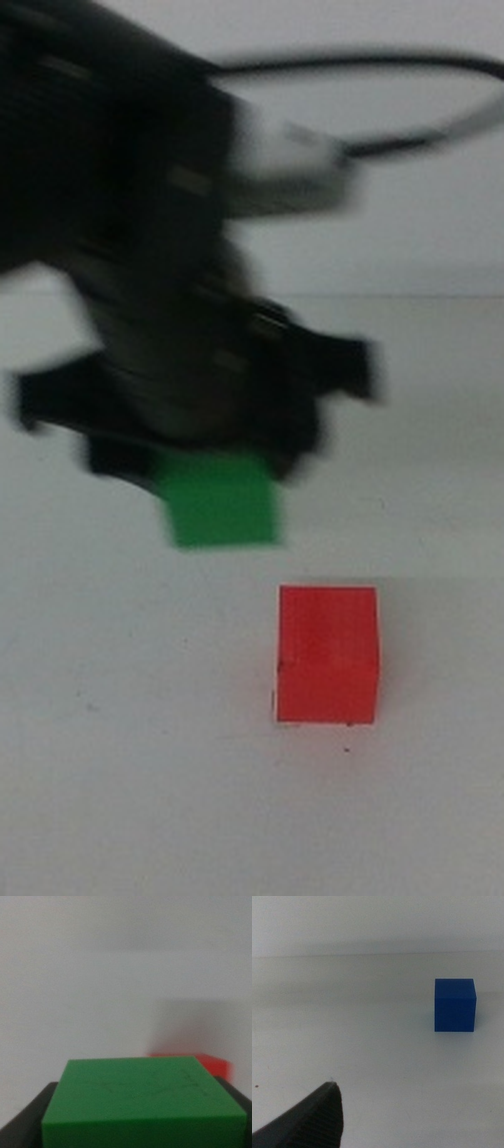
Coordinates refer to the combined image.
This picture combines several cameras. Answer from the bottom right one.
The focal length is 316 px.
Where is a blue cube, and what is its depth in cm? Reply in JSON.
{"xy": [455, 1005], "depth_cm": 36.8}
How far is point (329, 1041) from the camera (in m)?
0.383
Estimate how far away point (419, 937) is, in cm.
59.0
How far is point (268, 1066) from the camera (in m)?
0.349
